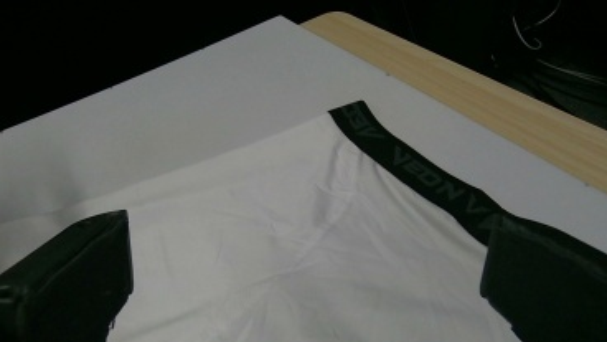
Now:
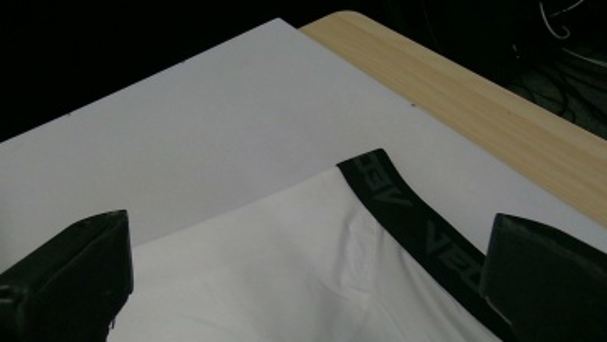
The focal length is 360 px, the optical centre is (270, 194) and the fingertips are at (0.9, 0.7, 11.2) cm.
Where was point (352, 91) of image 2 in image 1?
[339, 65]
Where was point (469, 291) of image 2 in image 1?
[423, 185]
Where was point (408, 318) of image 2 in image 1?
[379, 204]
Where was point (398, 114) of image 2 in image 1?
[375, 80]
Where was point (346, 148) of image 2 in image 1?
[335, 102]
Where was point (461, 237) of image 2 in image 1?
[418, 155]
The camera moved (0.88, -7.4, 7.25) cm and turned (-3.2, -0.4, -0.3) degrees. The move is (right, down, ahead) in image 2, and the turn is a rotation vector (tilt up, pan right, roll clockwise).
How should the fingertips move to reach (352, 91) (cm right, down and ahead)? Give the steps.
Match in image 1: (339, 65)
Lens distortion: small
Without the rotation = (339, 65) rotated by (3.2, 0.4, 0.3) degrees = (344, 42)
Parallax in y = 42 − 91 = -49 px
Pixels from centre = 42 − 194 = -152 px
Depth = (focal length × move down − pixels from centre × move ahead) / parallax = (360 × (-7.4) − (-152) × 7.25) / (-49) = (-2664 − (-1102)) / (-49) = -1562 / (-49) = 31.9 cm
Right of the camera = (x − centre x) × depth / focal length = (352 − 270) × 31.9 / 360 = 7.3 cm
Down from the camera = (y − centre y) × depth / focal length = (91 − 194) × 31.9 / 360 = -9.1 cm
From the fingertips = (right, down, depth) − fingertips = (7.3, -9.1, 31.9) − (0.9, 0.7, 11.2) = (6.4, -9.8, 20.7) cm
If I closed now, would that point be between the fingertips? no
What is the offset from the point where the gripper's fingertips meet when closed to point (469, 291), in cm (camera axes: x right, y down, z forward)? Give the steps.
Match in image 1: (423, 185)
Lens distortion: small
Without the rotation = (423, 185) rotated by (3.2, 0.4, 0.3) degrees = (427, 166)
Parallax in y = 166 − 291 = -125 px
Pixels from centre = 166 − 194 = -28 px
Depth = (focal length × move down − pixels from centre × move ahead) / parallax = (360 × (-7.4) − (-28) × 7.25) / (-125) = (-2664 − (-203)) / (-125) = -2461 / (-125) = 19.7 cm
Right of the camera = (x − centre x) × depth / focal length = (469 − 270) × 19.7 / 360 = 10.9 cm
Down from the camera = (y − centre y) × depth / focal length = (291 − 194) × 19.7 / 360 = 5.3 cm
From the fingertips = (right, down, depth) − fingertips = (10.9, 5.3, 19.7) − (0.9, 0.7, 11.2) = (10.0, 4.6, 8.5) cm
If I closed now, would that point be between the fingertips? no
